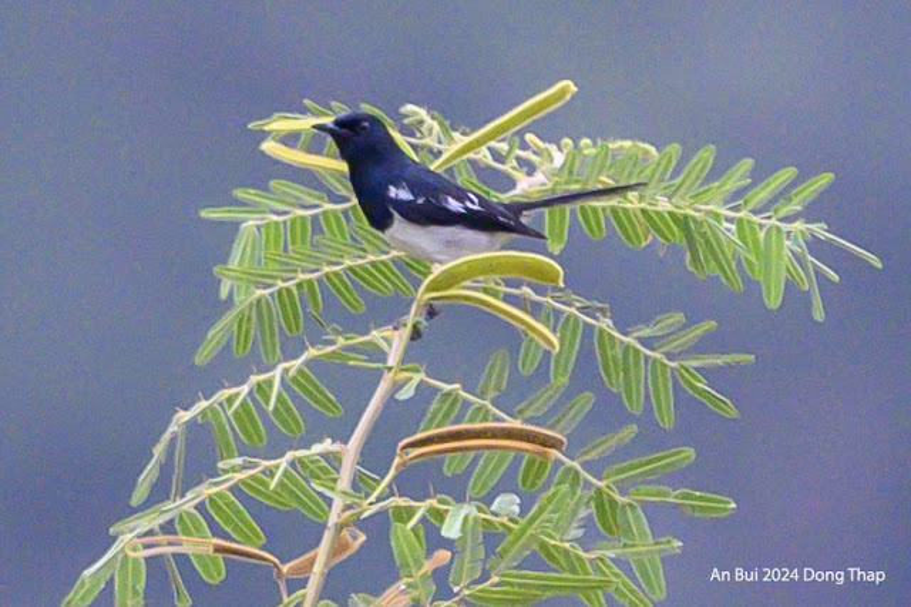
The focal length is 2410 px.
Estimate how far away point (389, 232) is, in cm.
132.7
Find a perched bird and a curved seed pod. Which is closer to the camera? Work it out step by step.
Perched bird: at (430, 197), depth ≈ 135.9 cm
Curved seed pod: at (486, 433), depth ≈ 109.8 cm
Depths: 109.8 < 135.9
Answer: curved seed pod
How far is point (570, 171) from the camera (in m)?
1.263
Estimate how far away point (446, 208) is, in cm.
135.2
